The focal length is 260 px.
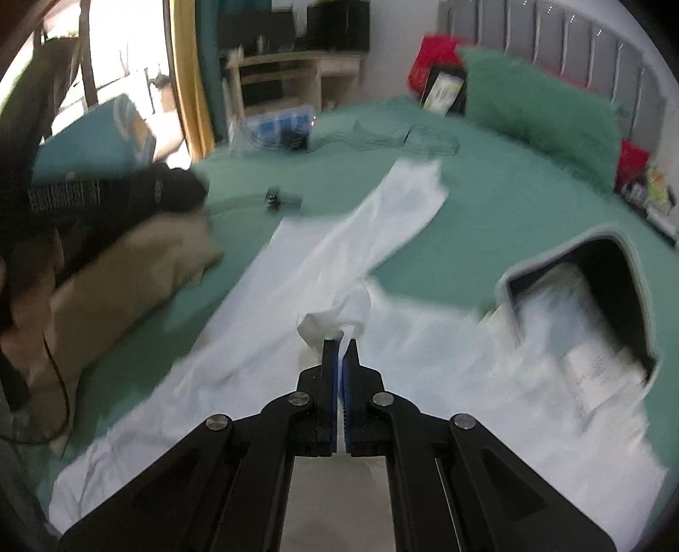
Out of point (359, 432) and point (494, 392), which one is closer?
point (359, 432)

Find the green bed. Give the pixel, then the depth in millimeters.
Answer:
[488,212], 327 millimeters

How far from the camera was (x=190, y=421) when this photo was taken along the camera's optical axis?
141mm

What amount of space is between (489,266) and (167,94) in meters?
3.034

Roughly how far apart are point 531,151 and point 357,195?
757 millimetres

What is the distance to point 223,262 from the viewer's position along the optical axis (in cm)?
26.2

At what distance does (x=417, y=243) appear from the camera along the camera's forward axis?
0.911 ft

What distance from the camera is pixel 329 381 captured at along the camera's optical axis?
92 mm

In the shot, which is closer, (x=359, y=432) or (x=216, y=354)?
(x=359, y=432)

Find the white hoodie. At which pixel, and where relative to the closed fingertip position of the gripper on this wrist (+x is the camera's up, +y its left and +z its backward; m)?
(424, 381), offset (-0.032, -0.058, -0.033)

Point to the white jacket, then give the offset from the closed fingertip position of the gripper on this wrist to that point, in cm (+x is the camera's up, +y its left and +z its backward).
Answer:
(445, 381), offset (-3.3, -7.4, -3.3)

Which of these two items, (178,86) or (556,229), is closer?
(556,229)

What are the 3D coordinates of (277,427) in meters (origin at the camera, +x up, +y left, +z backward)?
(-0.041, 0.017, -0.064)

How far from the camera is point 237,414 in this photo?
0.150m

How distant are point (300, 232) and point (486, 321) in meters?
0.206

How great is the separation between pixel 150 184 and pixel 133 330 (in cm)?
15.4

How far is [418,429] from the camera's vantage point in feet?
0.211

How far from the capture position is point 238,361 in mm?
178

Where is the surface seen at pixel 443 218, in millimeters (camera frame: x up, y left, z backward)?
(82, -137, -312)

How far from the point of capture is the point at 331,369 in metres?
0.100
